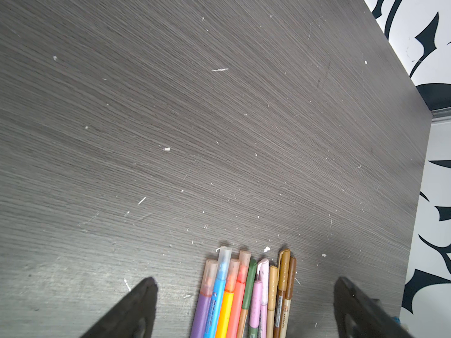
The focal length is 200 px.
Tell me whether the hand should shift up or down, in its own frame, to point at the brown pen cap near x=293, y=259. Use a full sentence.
For pointing at the brown pen cap near x=293, y=259, the required vertical shift in the gripper's frame is down.
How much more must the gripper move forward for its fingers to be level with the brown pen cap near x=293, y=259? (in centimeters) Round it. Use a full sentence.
For the fingertips to be even with the brown pen cap near x=293, y=259, the arm must advance 17 centimeters.
